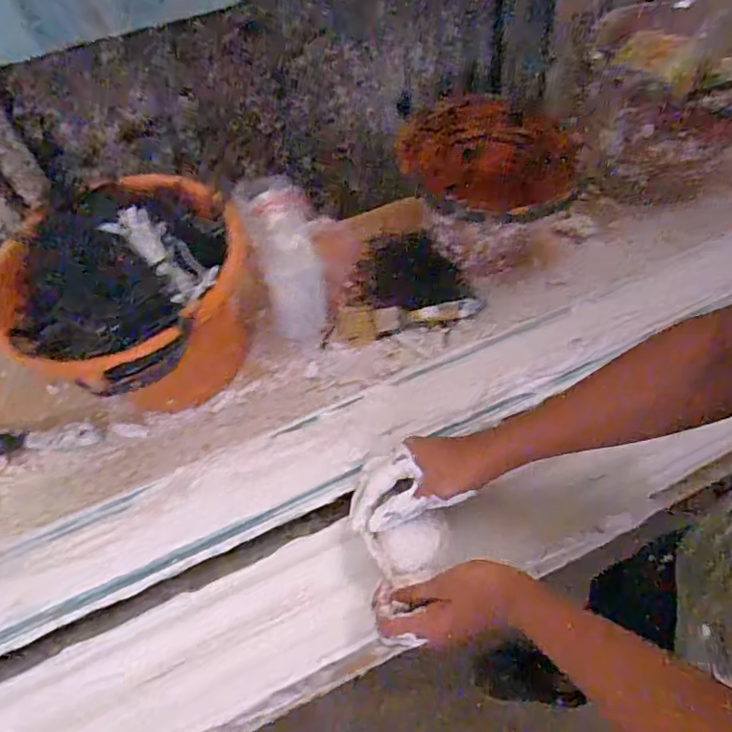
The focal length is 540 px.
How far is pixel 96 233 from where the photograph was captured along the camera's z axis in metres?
0.636

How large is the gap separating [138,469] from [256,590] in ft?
0.796

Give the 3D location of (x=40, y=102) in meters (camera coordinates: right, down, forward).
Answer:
(-0.547, -0.448, 0.967)

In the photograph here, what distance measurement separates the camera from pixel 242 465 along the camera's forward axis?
64.2cm

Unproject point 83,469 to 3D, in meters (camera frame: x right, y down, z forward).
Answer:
(-0.351, 0.129, 0.717)

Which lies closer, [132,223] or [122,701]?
[122,701]

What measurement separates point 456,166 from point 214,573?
0.533 metres

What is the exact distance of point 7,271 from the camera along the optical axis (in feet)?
2.018

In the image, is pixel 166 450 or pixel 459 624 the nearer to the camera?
pixel 459 624

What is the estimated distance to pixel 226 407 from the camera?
29.38 inches

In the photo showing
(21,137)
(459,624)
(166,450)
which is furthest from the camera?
(21,137)

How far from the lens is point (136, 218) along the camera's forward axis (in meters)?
0.652

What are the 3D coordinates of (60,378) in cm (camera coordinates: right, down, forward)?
(-39.5, 1.6, 74.6)

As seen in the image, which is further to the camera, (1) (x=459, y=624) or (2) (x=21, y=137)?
(2) (x=21, y=137)

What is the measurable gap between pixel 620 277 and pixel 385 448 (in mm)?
445

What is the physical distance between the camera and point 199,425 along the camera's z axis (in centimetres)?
73.4

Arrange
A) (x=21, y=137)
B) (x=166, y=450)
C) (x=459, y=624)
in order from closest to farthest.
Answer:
(x=459, y=624), (x=166, y=450), (x=21, y=137)

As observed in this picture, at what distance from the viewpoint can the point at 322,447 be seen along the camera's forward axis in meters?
0.645

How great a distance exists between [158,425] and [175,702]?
326mm

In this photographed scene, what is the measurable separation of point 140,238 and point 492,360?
1.464 feet

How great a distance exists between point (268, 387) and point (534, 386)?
13.98 inches

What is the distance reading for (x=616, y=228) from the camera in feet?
2.738

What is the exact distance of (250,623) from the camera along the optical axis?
1.834 feet
